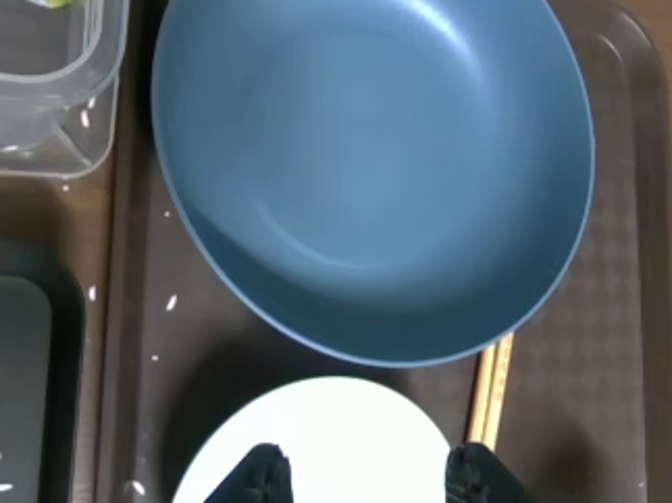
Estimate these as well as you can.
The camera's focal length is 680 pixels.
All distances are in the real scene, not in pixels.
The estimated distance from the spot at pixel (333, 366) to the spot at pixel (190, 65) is 14.3 cm.
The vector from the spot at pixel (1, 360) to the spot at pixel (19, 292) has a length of 2.6 cm.
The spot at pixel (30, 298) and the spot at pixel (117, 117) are 7.9 cm apart.
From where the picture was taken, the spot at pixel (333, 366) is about 30.3 cm away.
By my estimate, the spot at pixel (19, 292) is 25.8 cm from the camera.
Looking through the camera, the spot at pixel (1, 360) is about 25.4 cm away.
